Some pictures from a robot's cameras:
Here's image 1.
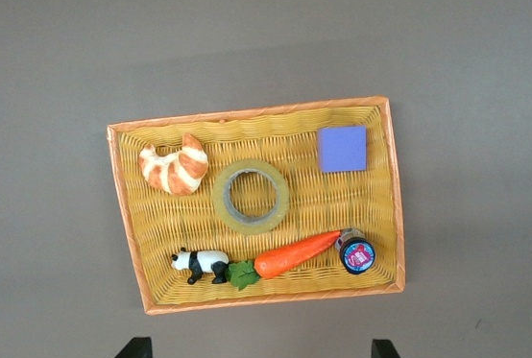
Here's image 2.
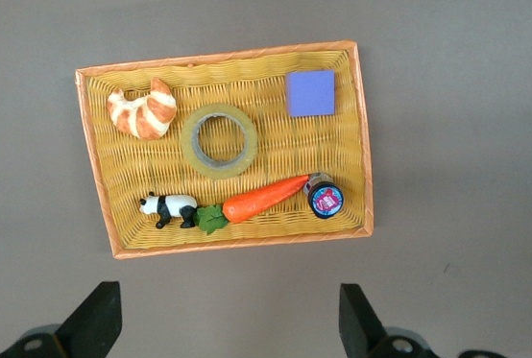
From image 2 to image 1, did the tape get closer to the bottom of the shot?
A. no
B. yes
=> B
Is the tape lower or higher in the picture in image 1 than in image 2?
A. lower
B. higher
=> A
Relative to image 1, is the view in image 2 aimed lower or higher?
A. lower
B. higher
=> A
